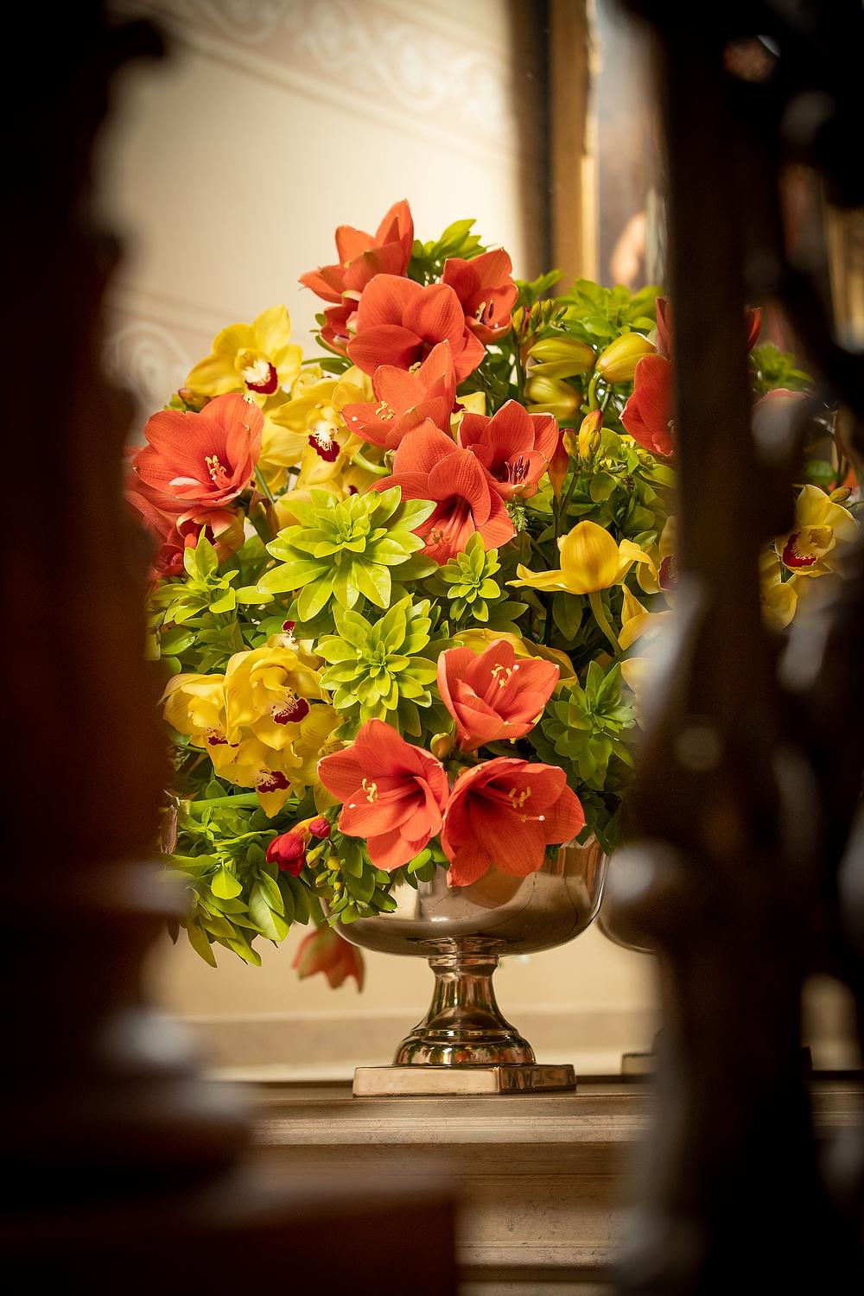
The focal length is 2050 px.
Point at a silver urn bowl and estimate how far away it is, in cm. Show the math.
Position in the image: (469, 969)
Endpoints: (409, 1091), (573, 842)
Apparent size = sqrt((573 - 409)^2 + (1091 - 842)^2) = 298 px
Real size: about 27.9 cm
Depth = focal length * real size / apparent size = 2050 * 27.9 / 298 = 191.9 cm
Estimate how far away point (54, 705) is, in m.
1.13
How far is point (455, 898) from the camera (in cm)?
187.0
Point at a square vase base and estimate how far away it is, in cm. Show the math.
Position in the image: (460, 1080)
Endpoints: (354, 1083), (574, 1077)
Apparent size = sqrt((574 - 354)^2 + (1083 - 1077)^2) = 220 px
Real size: about 20.1 cm
Depth = focal length * real size / apparent size = 2050 * 20.1 / 220 = 187.3 cm
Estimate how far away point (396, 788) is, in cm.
174.1
